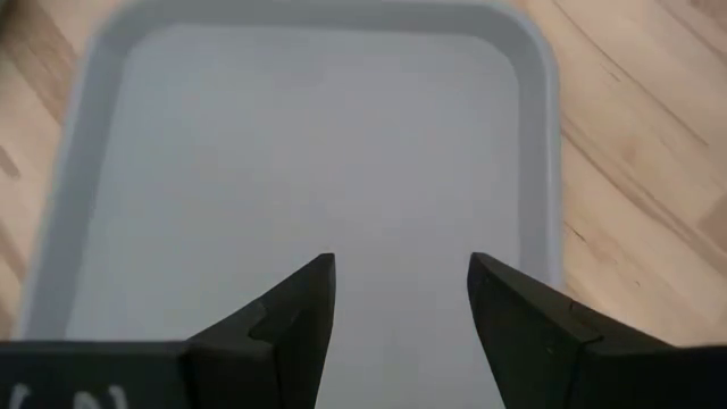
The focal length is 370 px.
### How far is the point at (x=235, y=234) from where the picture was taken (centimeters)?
27.7 centimeters

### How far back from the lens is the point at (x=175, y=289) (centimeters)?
27.2 centimeters

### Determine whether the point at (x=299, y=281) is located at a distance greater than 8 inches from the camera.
No

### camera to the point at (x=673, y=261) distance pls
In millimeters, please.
257 millimeters

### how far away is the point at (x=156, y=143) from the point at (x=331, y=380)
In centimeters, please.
22.7 centimeters

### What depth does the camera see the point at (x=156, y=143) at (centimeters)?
29.3 centimeters

